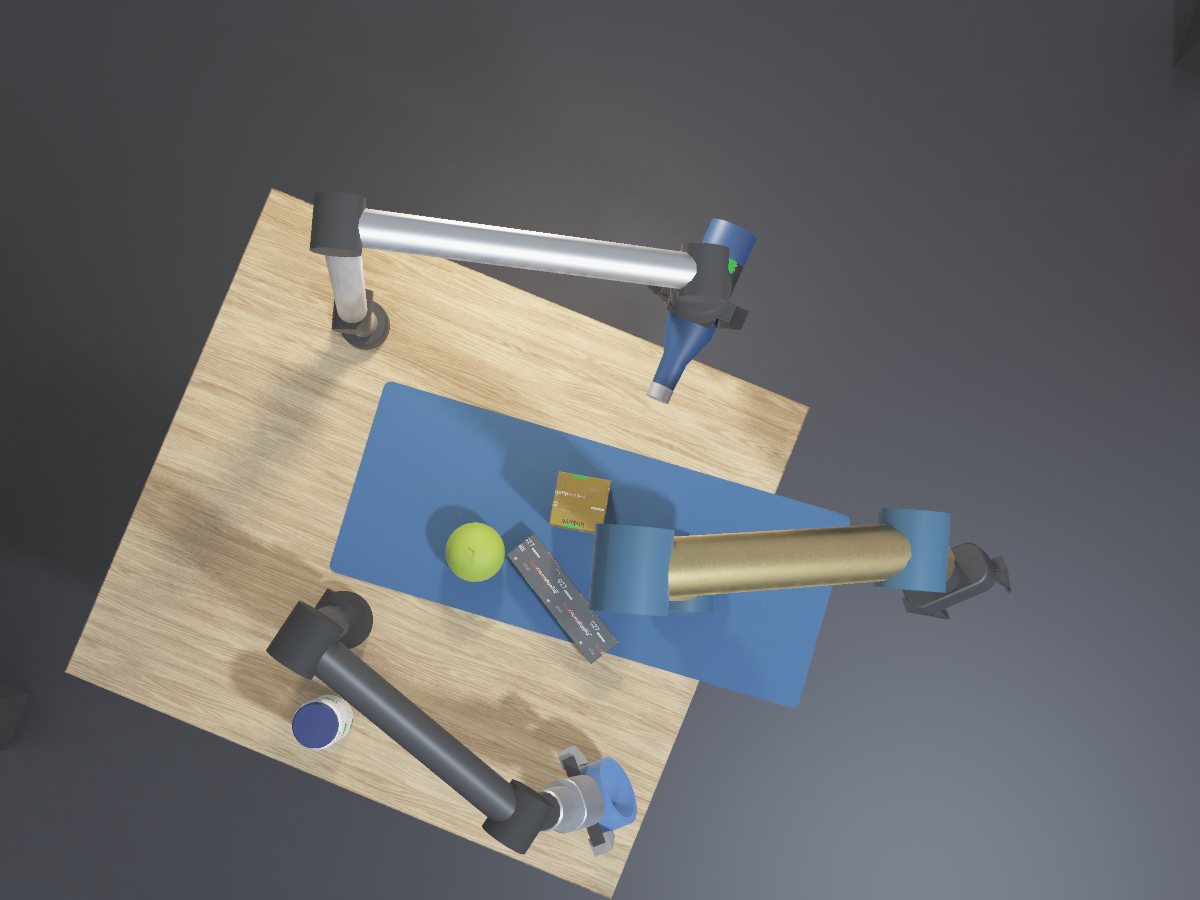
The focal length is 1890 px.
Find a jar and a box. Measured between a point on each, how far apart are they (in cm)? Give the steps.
Jar: pixel (322, 721), depth ≈ 249.5 cm
Box: pixel (579, 502), depth ≈ 253.6 cm
Offset in the image plane ≈ 44.5 cm
Depth offset = 253.6 − 249.5 = 4.1 cm
Distance = √(offset in the image plane² + depth offset²) = √(44.5² + 4.1²) = 44.7 cm
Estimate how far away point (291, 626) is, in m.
2.144
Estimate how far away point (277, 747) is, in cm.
264.0
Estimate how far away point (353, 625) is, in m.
2.521
